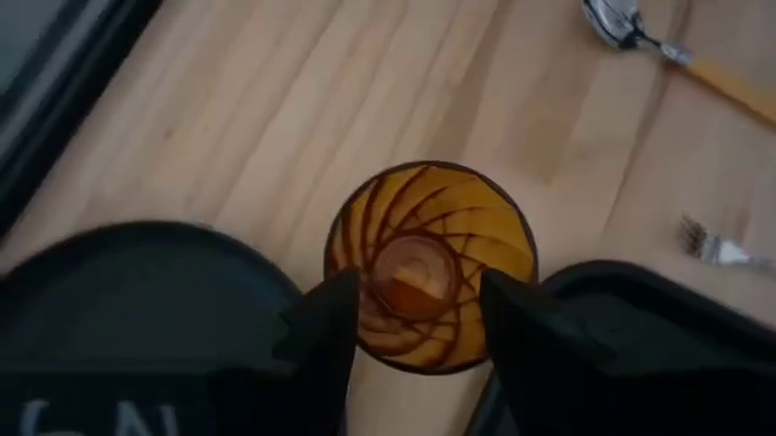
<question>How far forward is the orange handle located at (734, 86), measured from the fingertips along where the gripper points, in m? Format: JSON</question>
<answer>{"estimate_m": 0.222}</answer>
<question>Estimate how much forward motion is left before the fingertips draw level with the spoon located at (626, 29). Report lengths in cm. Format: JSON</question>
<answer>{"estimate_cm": 23.9}</answer>
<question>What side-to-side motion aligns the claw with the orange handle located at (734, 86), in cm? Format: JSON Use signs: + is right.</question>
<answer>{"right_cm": 25.4}</answer>
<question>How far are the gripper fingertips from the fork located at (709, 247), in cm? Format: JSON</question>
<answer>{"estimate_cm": 27.6}</answer>
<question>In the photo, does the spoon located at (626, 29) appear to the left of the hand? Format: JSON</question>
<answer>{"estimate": false}</answer>
